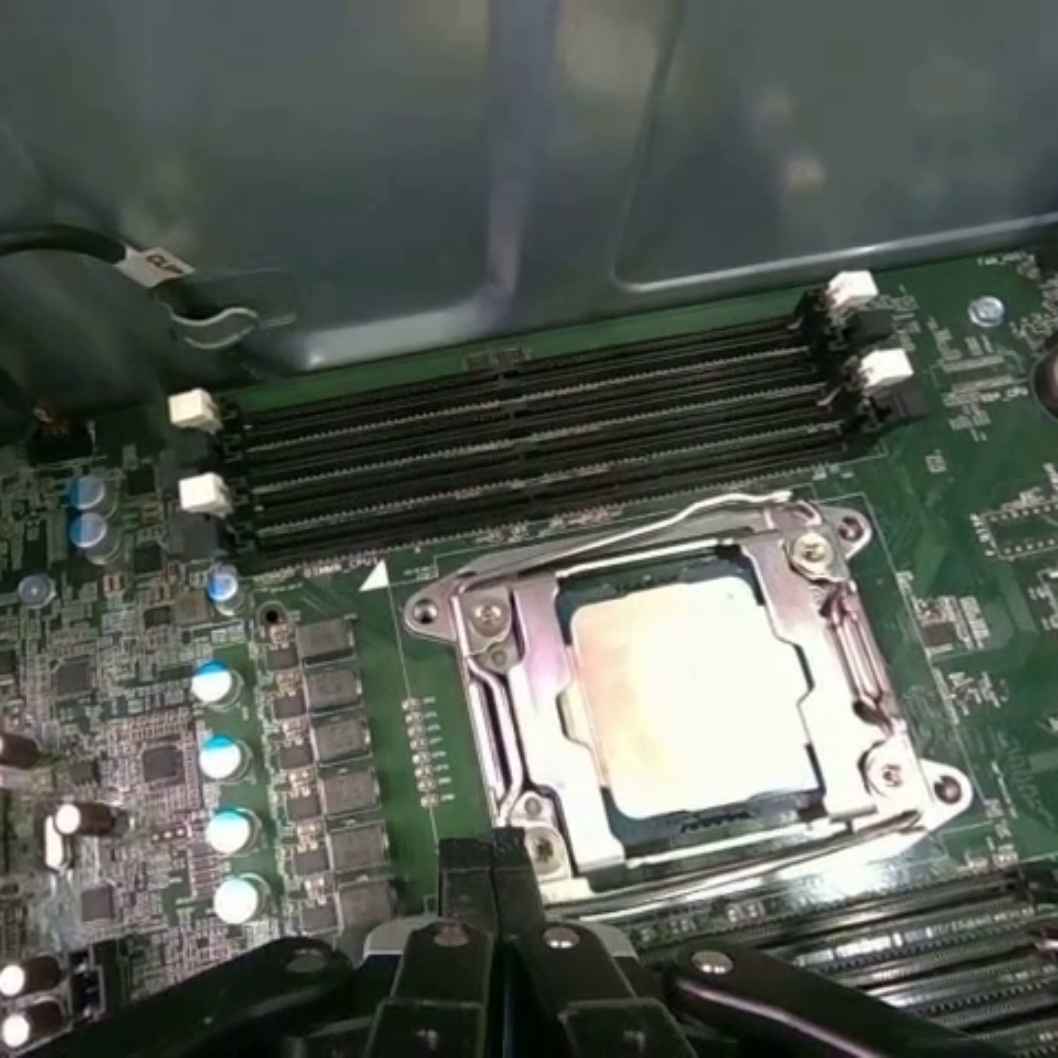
Question: Is the width of the cpu at (695, 699) above 10 cm? Format: JSON
Answer: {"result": false}

Question: What depth would a depth sensor at the camera report for the cover at (677, 569), in cm? Format: JSON
Answer: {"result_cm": 18.7}

